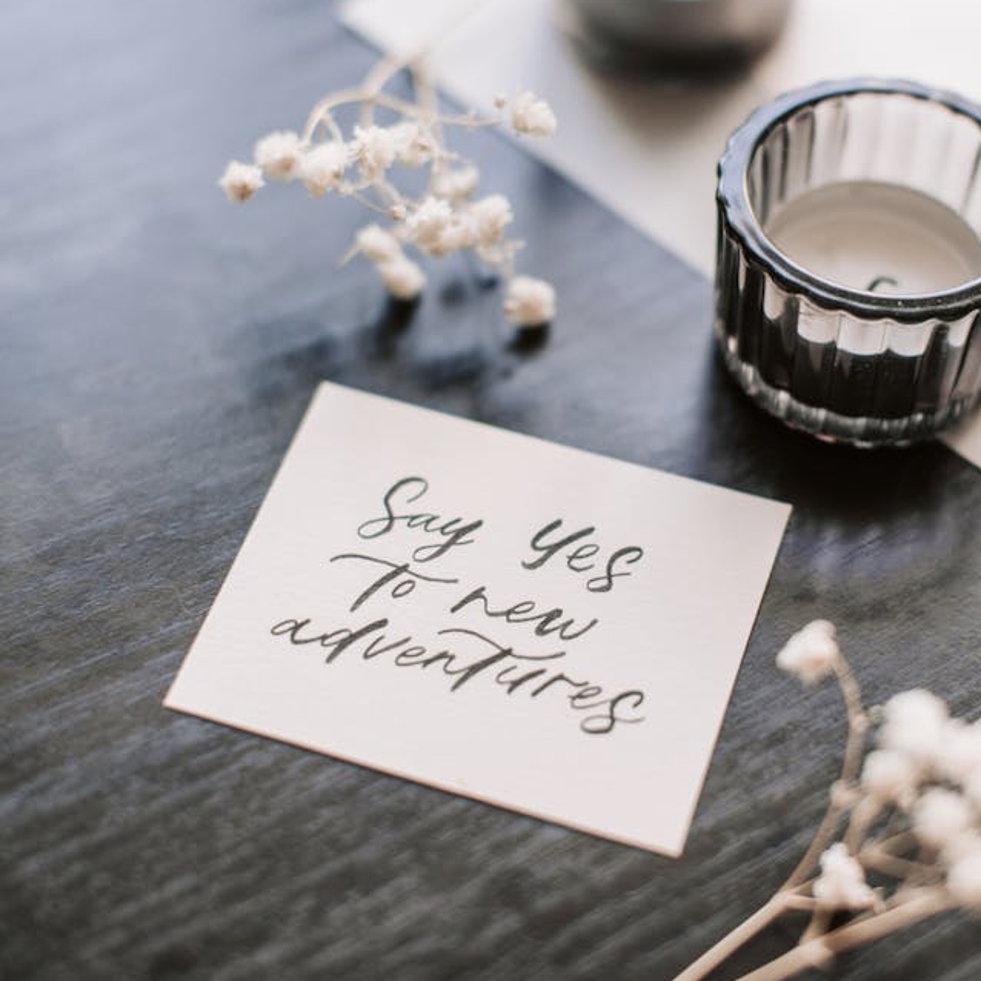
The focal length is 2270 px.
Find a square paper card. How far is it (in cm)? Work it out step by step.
Pixel: (486, 617)
Edge pixels: (232, 571), (735, 658)
Span in pixels = sqrt((735 - 232)^2 + (658 - 571)^2) = 510 px
Actual span: about 9.0 cm
Depth = focal length * actual span / span in pixels = 2270 * 9.0 / 510 = 40.1 cm
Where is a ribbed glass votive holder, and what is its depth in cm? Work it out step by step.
Pixel: (875, 257)
Edge pixels: (823, 434), (927, 88)
Span in pixels = sqrt((927 - 823)^2 + (434 - 88)^2) = 361 px
Actual span: about 6.5 cm
Depth = focal length * actual span / span in pixels = 2270 * 6.5 / 361 = 40.9 cm
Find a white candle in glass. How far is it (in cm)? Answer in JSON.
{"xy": [877, 239], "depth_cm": 41.6}
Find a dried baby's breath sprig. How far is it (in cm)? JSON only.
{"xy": [852, 897], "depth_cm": 36.3}
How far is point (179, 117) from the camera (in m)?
0.46
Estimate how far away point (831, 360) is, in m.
0.39
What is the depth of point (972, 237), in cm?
40.9
